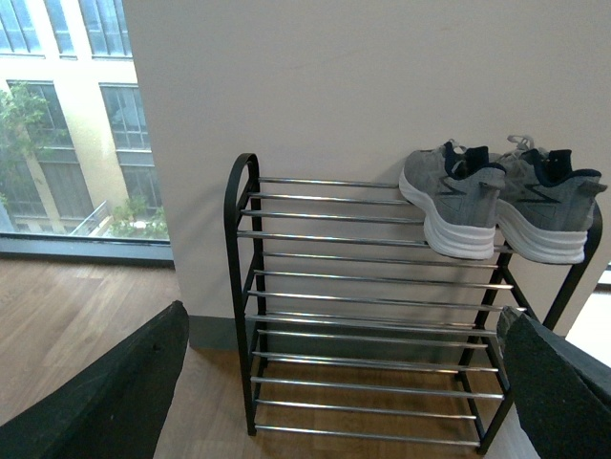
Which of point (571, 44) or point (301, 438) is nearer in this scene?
point (571, 44)

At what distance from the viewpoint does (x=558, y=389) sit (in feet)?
0.25

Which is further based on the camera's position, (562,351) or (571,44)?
(571,44)

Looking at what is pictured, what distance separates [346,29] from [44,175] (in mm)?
1176

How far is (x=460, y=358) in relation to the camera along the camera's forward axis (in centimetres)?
84.1

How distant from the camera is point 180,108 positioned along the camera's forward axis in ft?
1.92

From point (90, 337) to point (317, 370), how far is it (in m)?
0.63

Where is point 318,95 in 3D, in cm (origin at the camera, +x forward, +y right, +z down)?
(56.1, 2.0, -20.6)

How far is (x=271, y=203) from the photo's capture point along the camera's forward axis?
65.4cm

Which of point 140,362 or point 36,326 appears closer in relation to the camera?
point 140,362

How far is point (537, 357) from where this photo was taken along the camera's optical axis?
0.08 metres

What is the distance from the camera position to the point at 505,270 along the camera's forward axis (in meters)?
0.65

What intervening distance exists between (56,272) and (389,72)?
4.158ft

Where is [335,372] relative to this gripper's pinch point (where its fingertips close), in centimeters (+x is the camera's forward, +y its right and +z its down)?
(77.2, 6.2, 29.4)

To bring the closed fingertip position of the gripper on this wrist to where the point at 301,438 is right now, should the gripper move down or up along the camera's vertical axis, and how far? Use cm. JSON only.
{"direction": "down", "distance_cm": 38.3}

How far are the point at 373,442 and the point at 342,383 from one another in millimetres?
134

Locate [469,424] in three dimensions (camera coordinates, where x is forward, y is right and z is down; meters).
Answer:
(0.777, 0.338, 0.388)

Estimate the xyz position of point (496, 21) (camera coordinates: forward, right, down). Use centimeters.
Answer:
(49.4, 25.1, -27.9)

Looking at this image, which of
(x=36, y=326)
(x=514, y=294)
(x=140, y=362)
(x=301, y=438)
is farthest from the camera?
(x=36, y=326)

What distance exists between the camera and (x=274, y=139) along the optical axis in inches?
23.70

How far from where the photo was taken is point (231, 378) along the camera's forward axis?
2.903ft

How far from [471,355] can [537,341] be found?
819mm

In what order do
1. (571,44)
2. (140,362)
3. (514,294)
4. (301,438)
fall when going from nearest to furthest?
(140,362) < (571,44) < (514,294) < (301,438)

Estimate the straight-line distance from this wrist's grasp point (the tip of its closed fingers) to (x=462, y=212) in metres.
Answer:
0.36

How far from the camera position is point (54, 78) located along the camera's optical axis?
1.05 m

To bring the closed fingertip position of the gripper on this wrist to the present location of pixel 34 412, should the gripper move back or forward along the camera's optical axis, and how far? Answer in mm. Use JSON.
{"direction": "back", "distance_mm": 39}

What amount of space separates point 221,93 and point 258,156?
0.11 m
